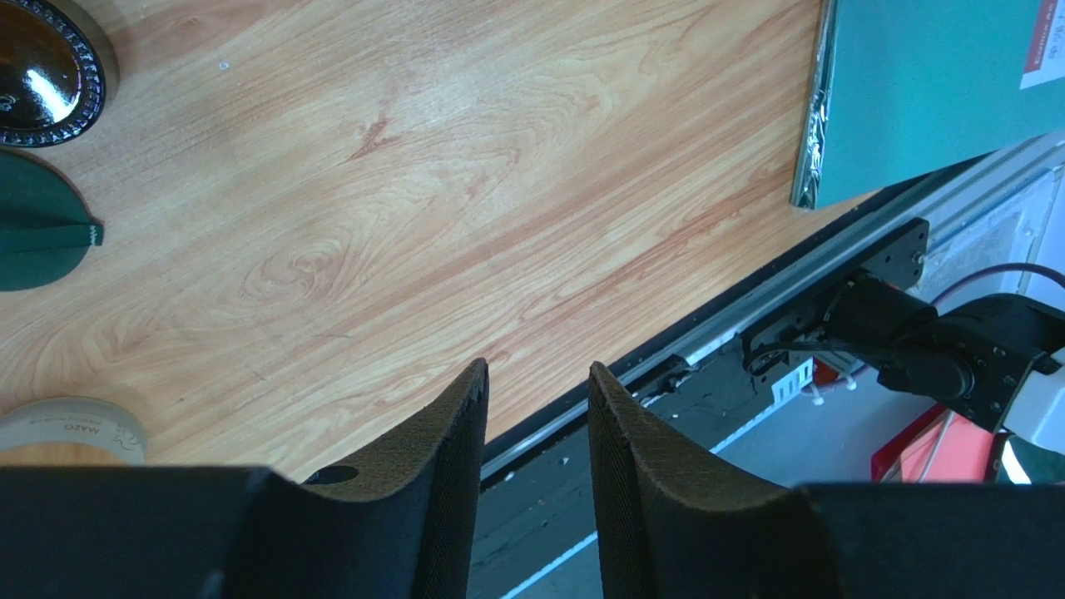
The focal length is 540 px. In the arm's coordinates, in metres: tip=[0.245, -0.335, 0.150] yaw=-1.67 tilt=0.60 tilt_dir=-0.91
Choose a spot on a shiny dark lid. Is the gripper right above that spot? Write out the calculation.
Shiny dark lid: pixel (37, 63)
Spot straight below the gripper: (408, 223)
Gap right in the image ≈ -0.111 m
Gap up in the image ≈ 0.074 m
Image right, in the arm's axes = (cos(yaw), sin(yaw)) = (cos(-1.67), sin(-1.67)) = (-0.099, -0.995)
Image up, in the arm's axes = (-sin(yaw), cos(yaw)) = (0.995, -0.099)
Move = gap right * image right + gap up * image up = -0.111 * (-0.099, -0.995) + 0.074 * (0.995, -0.099) = (0.085, 0.103) m
Target = tip + move = (0.245, -0.335) + (0.085, 0.103) = (0.330, -0.232) m
Length of the move = sqrt(0.085^2 + 0.103^2) = 0.134 m
Lined up (within 0.02 m)? 0.134 >= 0.02, so no
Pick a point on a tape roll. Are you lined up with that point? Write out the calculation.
Tape roll: pixel (63, 430)
Spot straight below the gripper: (408, 223)
Gap right in the image ≈ -0.150 m
Gap up in the image ≈ -0.059 m
Image right, in the arm's axes = (cos(yaw), sin(yaw)) = (cos(-1.67), sin(-1.67)) = (-0.099, -0.995)
Image up, in the arm's axes = (-sin(yaw), cos(yaw)) = (0.995, -0.099)
Move = gap right * image right + gap up * image up = -0.150 * (-0.099, -0.995) + (-0.059) * (0.995, -0.099) = (-0.044, 0.155) m
Target = tip + move = (0.245, -0.335) + (-0.044, 0.155) = (0.201, -0.180) m
Length of the move = sqrt((-0.044)^2 + 0.155^2) = 0.161 m
Lined up (within 0.02 m)? 0.161 >= 0.02, so no
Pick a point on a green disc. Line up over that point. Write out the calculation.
Green disc: pixel (37, 236)
Spot straight below the gripper: (408, 223)
Gap right in the image ≈ -0.135 m
Gap up in the image ≈ 0.017 m, ignoring height (the point only appears below the landing spot because of the viewpoint)
Image right, in the arm's axes = (cos(yaw), sin(yaw)) = (cos(-1.67), sin(-1.67)) = (-0.099, -0.995)
Image up, in the arm's axes = (-sin(yaw), cos(yaw)) = (0.995, -0.099)
Move = gap right * image right + gap up * image up = -0.135 * (-0.099, -0.995) + 0.017 * (0.995, -0.099) = (0.030, 0.133) m
Target = tip + move = (0.245, -0.335) + (0.030, 0.133) = (0.275, -0.202) m
Length of the move = sqrt(0.030^2 + 0.133^2) = 0.136 m
Lined up before the move (within 0.02 m)? 0.136 >= 0.02, so no
